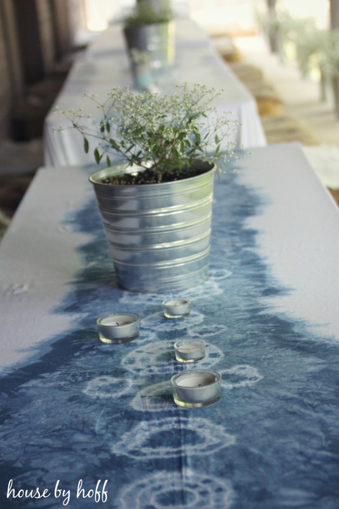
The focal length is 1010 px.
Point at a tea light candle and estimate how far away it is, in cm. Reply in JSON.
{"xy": [196, 388], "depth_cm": 125.2}
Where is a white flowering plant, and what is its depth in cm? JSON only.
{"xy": [156, 129], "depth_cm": 155.9}
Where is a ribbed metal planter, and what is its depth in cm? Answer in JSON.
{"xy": [157, 230], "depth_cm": 153.2}
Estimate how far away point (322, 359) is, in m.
1.331
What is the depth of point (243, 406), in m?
1.248
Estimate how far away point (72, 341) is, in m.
1.448
